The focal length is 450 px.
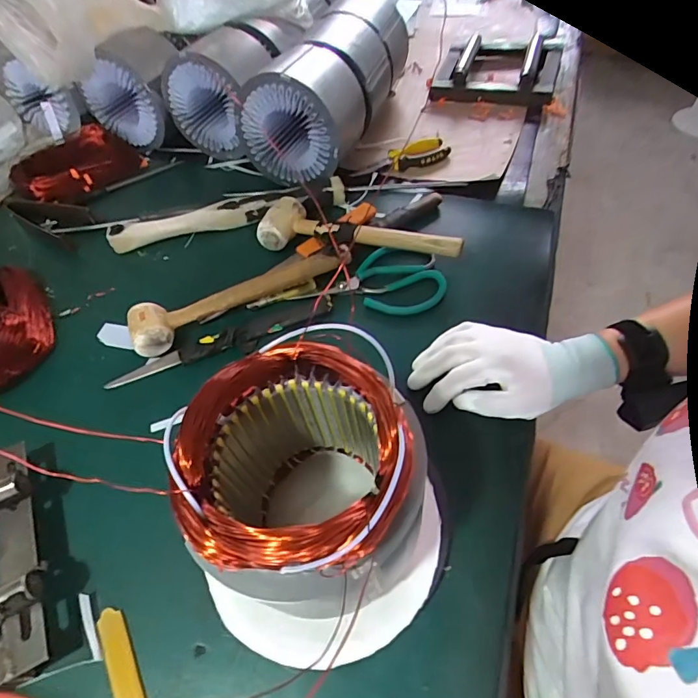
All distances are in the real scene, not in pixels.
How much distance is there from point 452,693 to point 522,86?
2.656 feet

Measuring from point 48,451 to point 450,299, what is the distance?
0.462 m

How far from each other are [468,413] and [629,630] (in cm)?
21.1

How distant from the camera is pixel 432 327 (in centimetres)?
50.4

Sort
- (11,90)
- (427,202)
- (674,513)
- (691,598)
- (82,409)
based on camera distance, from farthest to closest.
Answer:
(11,90) > (427,202) > (82,409) > (674,513) > (691,598)

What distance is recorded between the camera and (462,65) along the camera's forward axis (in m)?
0.795

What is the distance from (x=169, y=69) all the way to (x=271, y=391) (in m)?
0.656

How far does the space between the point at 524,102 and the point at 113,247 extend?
678mm

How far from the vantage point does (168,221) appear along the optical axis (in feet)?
2.056

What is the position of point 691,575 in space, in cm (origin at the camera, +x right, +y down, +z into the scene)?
(18.7, 12.4, 24.7)

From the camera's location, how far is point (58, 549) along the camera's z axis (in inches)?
16.11

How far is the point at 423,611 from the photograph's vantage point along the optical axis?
353mm

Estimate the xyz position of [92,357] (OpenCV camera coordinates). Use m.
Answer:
(-0.302, 0.010, 0.533)

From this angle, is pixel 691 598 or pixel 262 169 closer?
pixel 691 598

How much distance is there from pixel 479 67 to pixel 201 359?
72.2cm

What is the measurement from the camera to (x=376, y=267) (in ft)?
1.832

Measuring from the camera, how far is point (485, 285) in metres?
0.551

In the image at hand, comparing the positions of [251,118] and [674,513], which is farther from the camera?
[251,118]

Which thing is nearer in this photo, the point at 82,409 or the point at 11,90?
the point at 82,409

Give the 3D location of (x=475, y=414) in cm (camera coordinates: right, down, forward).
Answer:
(12.2, 6.4, 43.7)

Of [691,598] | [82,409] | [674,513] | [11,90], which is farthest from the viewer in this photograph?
[11,90]

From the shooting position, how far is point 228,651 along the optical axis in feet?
1.173

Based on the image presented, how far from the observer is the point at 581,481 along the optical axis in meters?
0.581
